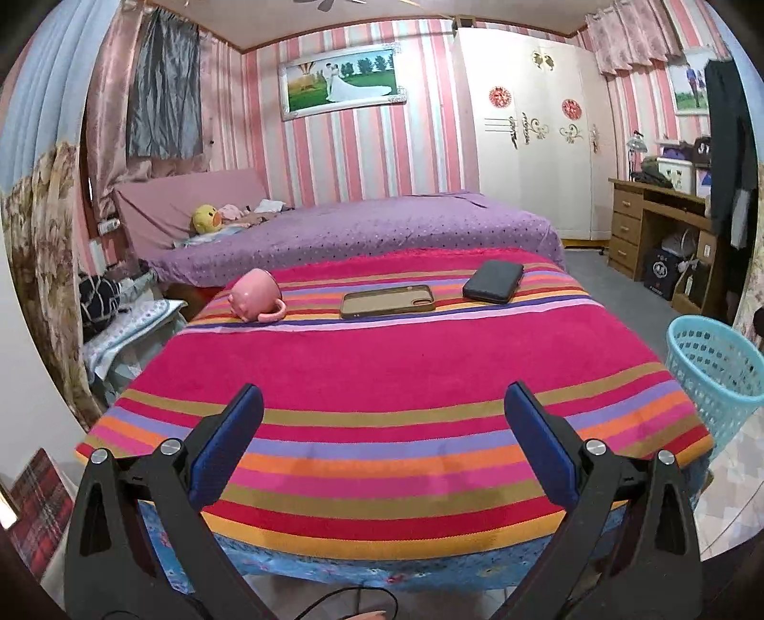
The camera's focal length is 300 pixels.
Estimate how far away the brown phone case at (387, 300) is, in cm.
48.8
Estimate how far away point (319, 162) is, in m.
2.860
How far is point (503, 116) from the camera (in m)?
2.016
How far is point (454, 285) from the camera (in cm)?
50.5
